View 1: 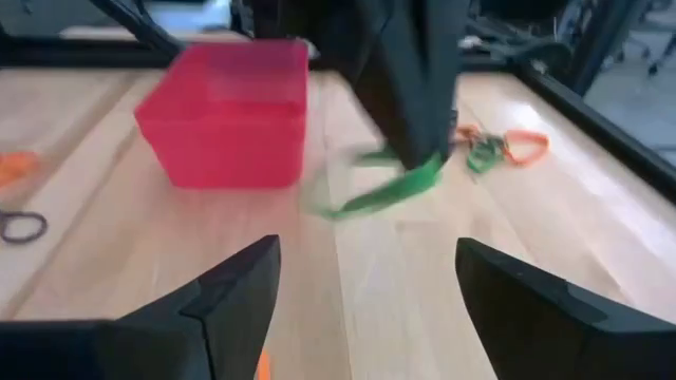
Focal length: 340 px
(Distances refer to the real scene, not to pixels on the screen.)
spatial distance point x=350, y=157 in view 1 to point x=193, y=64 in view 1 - 194 mm
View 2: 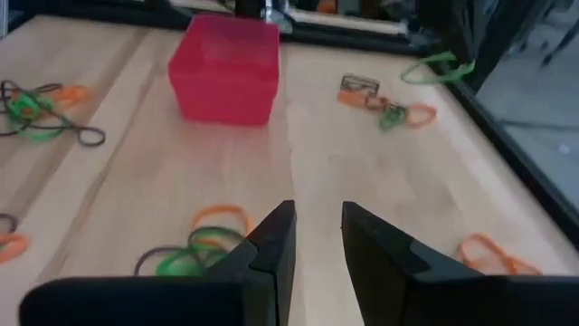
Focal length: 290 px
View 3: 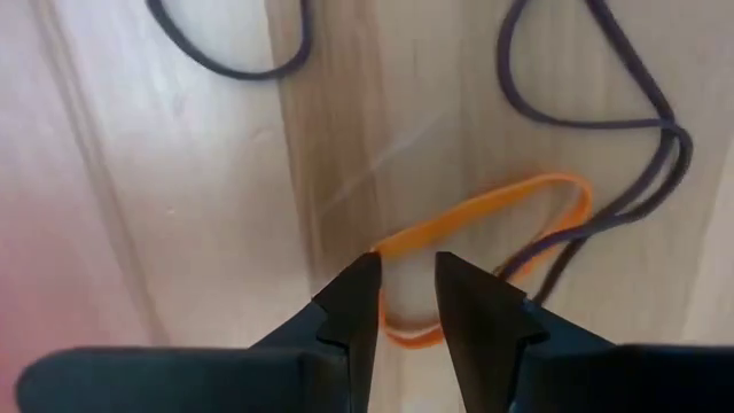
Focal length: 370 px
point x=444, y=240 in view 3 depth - 108 mm
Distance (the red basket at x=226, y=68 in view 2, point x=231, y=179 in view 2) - 235 mm
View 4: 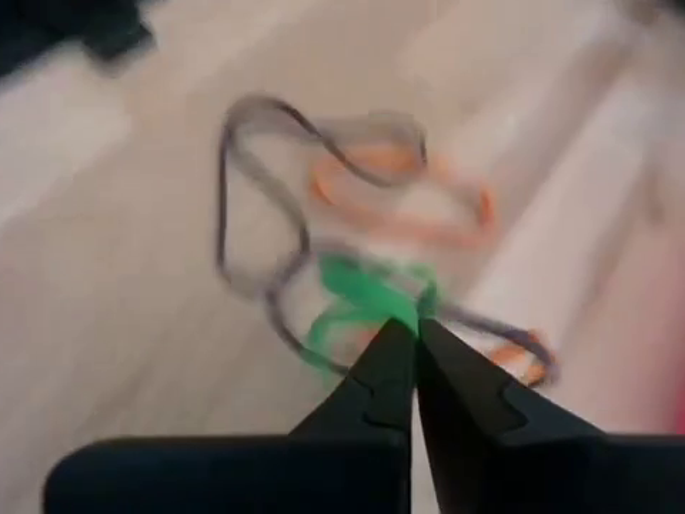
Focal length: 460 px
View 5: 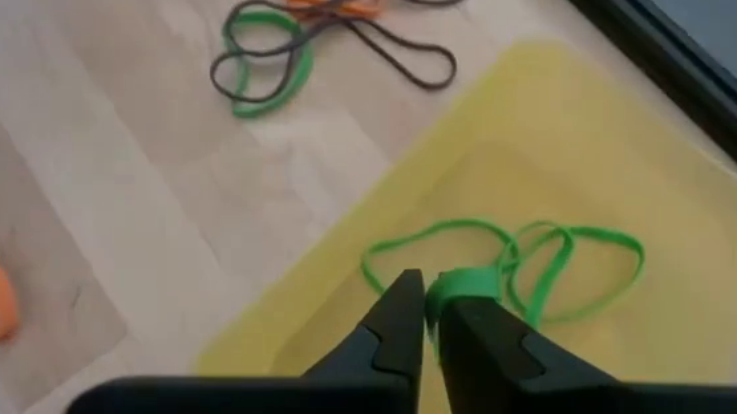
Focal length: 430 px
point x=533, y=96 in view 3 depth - 99 mm
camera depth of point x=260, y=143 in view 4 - 181 mm
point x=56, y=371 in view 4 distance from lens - 140 mm
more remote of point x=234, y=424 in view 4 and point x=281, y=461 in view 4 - point x=234, y=424 in view 4
